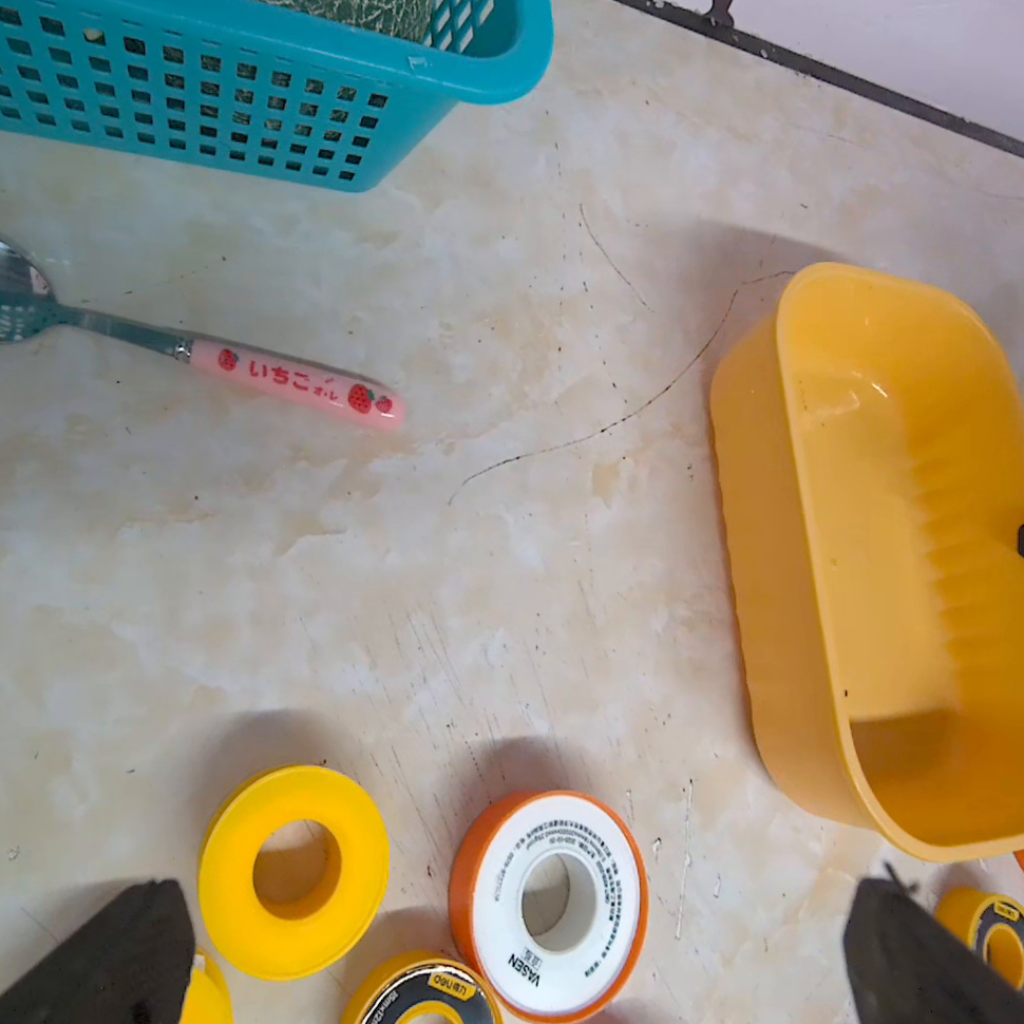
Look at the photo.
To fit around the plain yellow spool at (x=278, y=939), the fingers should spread 0.06 m.
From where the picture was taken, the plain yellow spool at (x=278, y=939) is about 0.21 m away.
